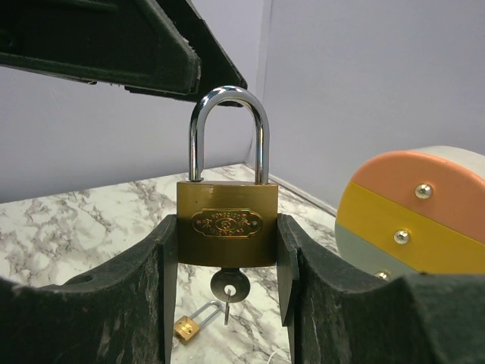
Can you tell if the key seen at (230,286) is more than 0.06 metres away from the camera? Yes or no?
yes

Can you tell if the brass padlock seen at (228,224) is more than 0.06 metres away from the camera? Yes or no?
yes

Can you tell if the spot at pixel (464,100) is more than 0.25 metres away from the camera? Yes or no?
yes

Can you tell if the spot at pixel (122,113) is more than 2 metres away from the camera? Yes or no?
no

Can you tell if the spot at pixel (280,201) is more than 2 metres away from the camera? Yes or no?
no

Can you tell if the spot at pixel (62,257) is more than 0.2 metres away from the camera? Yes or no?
yes

